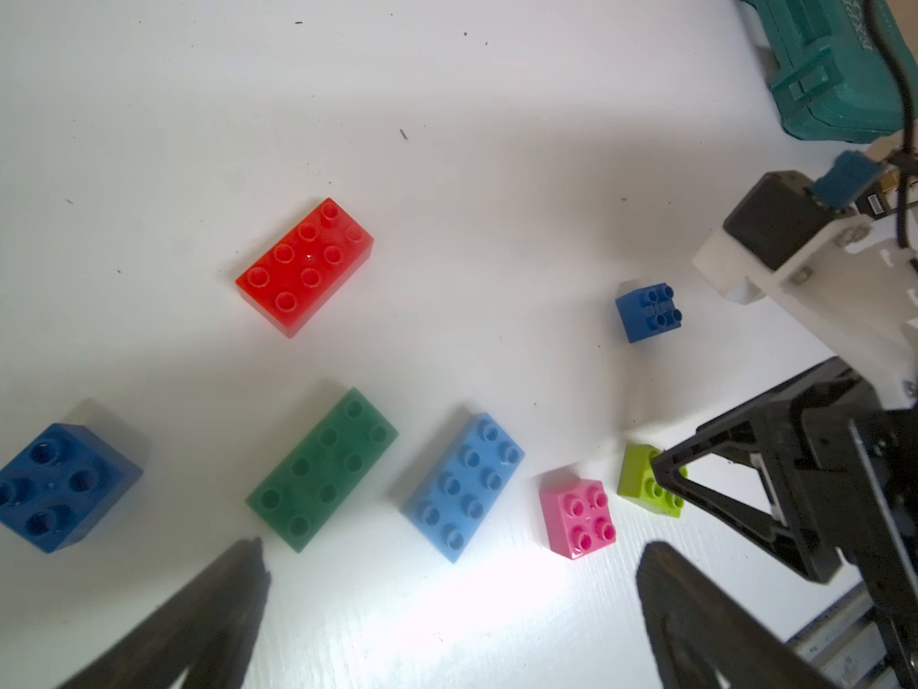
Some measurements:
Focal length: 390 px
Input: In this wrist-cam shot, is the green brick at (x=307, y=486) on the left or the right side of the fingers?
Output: Left, I think.
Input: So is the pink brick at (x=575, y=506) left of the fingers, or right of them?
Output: Right, I think.
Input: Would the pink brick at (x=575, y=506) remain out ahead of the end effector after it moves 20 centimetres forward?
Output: no
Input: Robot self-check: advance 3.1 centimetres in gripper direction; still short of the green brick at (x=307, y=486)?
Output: yes
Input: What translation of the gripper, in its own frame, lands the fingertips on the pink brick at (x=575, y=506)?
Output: In gripper coordinates, the offset from the fingertips to the pink brick at (x=575, y=506) is 6.8 centimetres right, 8.4 centimetres down and 9.0 centimetres forward.
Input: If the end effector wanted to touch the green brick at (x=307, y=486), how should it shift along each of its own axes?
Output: It's 6.3 centimetres left, 4.0 centimetres down and 6.1 centimetres forward in the gripper's frame.
